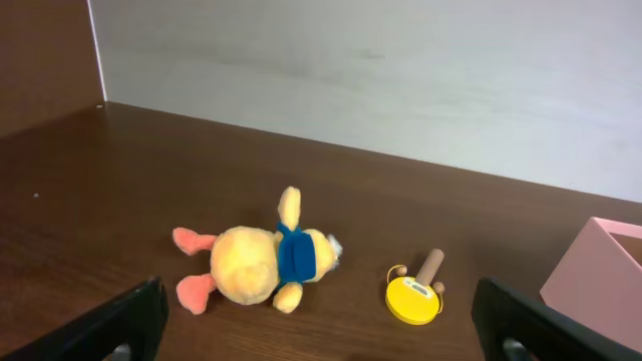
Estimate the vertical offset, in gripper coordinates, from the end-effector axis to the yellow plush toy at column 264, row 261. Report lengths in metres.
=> The up/down offset of the yellow plush toy at column 264, row 261 from the tool axis, in the gripper's own frame, is 0.107 metres down.
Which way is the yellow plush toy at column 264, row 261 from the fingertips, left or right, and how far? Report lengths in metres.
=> The arm's lateral step to align the jaws with the yellow plush toy at column 264, row 261 is 0.048 metres to the left.
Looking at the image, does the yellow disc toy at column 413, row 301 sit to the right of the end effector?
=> yes
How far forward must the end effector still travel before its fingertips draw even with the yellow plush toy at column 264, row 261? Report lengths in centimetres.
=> Depth-wise, along the approach, the yellow plush toy at column 264, row 261 lies in front of the fingers by 14.3 centimetres.
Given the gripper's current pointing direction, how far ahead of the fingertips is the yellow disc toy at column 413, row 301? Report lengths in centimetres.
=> Moving straight along its axis, the tool tip reaches the level of the yellow disc toy at column 413, row 301 after 15.8 centimetres.
